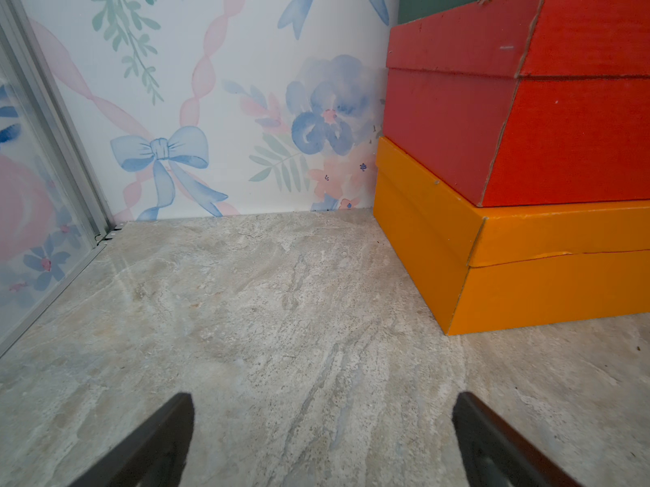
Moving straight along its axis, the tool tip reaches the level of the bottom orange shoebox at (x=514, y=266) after 12.4 centimetres.
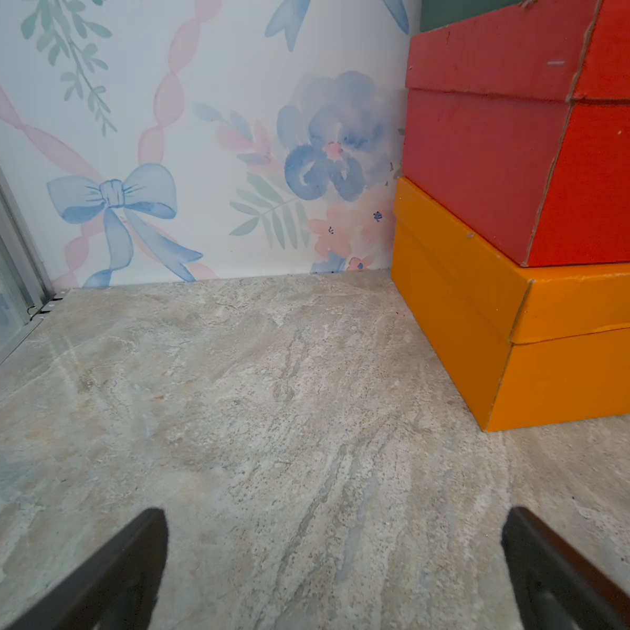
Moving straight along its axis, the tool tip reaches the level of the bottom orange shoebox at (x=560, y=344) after 12.6 centimetres.
